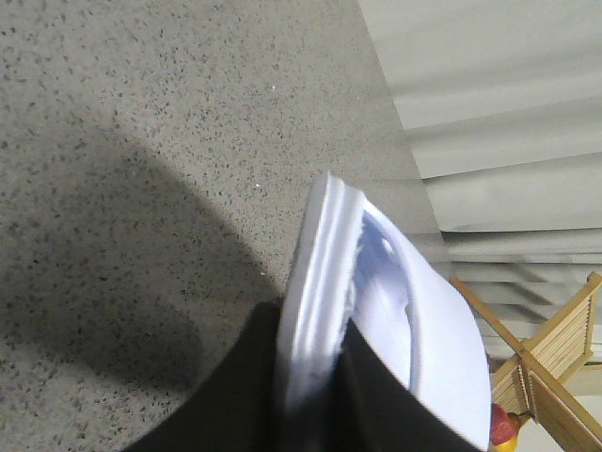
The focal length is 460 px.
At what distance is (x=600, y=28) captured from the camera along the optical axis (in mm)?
532

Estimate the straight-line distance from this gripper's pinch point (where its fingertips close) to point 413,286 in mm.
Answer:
38

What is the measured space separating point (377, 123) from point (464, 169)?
245 millimetres

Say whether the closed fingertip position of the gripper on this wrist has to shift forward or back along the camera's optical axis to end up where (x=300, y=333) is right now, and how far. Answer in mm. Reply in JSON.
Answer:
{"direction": "back", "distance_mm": 28}

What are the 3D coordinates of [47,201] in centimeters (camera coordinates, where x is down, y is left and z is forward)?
(-0.2, 10.1, 18.6)

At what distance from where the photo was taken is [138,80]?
23.2 cm

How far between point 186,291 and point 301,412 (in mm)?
182

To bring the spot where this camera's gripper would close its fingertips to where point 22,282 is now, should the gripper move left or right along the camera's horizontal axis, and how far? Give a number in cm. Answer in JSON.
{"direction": "left", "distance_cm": 10.4}

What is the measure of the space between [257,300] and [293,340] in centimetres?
23.6

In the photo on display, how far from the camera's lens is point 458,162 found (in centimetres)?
74.5

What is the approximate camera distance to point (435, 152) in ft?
2.43

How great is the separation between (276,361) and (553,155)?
71.9 centimetres

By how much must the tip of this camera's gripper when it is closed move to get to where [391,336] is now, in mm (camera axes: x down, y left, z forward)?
(9, -30, 35)

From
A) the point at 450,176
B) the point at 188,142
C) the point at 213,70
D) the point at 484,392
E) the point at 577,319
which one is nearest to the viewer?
the point at 484,392

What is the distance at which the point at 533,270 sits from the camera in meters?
1.03

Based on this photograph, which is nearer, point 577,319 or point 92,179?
point 92,179

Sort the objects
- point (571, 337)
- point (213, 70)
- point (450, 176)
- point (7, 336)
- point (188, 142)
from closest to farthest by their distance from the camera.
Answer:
1. point (7, 336)
2. point (188, 142)
3. point (213, 70)
4. point (450, 176)
5. point (571, 337)

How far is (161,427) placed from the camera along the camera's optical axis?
0.215ft

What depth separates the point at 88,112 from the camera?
0.20m

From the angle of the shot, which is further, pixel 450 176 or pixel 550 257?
pixel 550 257

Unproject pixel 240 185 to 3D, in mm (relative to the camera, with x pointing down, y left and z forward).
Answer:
(-14, 41, 307)

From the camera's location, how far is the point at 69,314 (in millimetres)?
192

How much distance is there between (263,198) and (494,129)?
0.49 m

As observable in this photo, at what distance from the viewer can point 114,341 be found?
0.21 metres

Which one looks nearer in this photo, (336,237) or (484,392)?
(336,237)

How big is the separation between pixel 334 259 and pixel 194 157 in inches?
7.44

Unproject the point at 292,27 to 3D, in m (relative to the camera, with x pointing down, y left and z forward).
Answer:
(-0.149, 0.008, 0.386)
